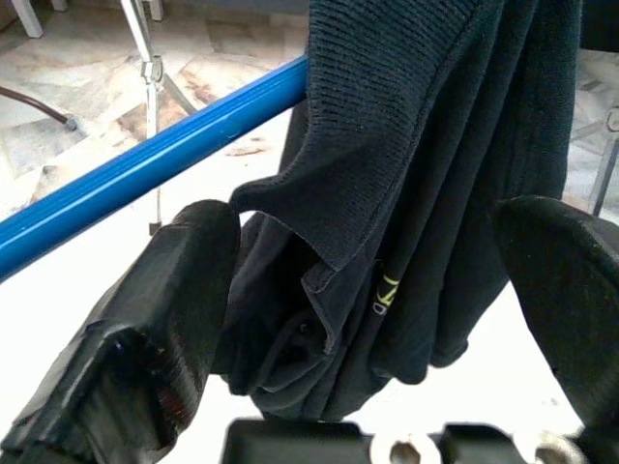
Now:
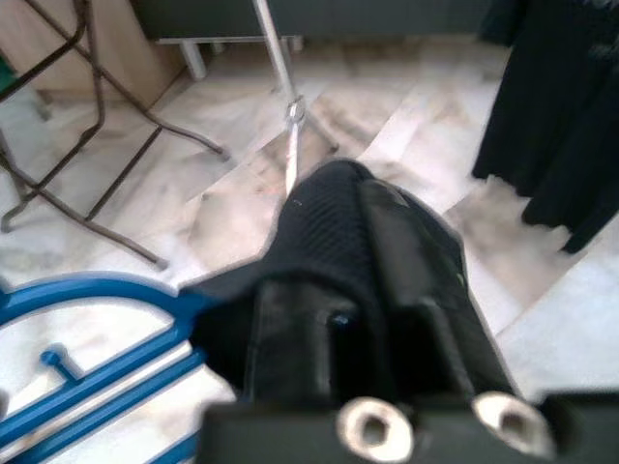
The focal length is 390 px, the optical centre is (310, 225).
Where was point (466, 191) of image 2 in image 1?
hidden
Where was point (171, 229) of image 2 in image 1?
[2, 205]
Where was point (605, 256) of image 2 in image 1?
hidden
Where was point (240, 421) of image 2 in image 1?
on the gripper
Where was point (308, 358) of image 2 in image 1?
on the gripper
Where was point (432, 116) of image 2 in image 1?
hidden
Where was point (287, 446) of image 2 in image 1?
on the gripper
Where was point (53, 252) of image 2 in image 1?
out of view
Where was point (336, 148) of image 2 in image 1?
hidden
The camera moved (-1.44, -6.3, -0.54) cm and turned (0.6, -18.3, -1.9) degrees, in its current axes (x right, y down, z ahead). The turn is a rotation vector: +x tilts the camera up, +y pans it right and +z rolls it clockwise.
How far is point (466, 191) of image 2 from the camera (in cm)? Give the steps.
Match in image 1: hidden, so can't triangulate
Depth by eye ≈ 102.9 cm
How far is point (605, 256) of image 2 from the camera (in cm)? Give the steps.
Match in image 1: hidden, so can't triangulate
Depth by eye ≈ 86.2 cm
